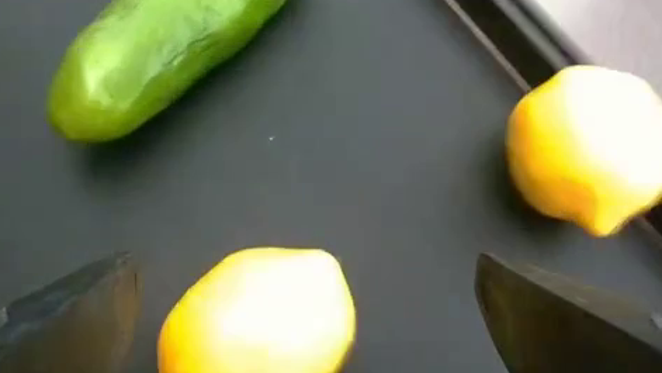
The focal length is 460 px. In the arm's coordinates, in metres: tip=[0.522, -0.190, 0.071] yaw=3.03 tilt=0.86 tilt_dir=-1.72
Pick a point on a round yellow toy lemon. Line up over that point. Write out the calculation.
Round yellow toy lemon: pixel (257, 335)
Where the gripper would land: (303, 299)
Gap right in the picture ~ -0.013 m
Gap up in the picture ~ -0.011 m
Picture right, in the arm's axes = (cos(yaw), sin(yaw)) = (cos(3.03), sin(3.03)) = (-0.994, 0.111)
Picture up, in the arm's axes = (-sin(yaw), cos(yaw)) = (-0.111, -0.994)
Move = gap right * picture right + gap up * picture up = -0.013 * (-0.994, 0.111) + (-0.011) * (-0.111, -0.994) = (0.014, 0.009) m
Goal = tip + move = (0.522, -0.190) + (0.014, 0.009) = (0.536, -0.181) m
Distance to move = sqrt(0.014**2 + 0.009**2) = 0.017 m
Lined up to begin with (within 0.02 m)? 0.017 < 0.02, so yes
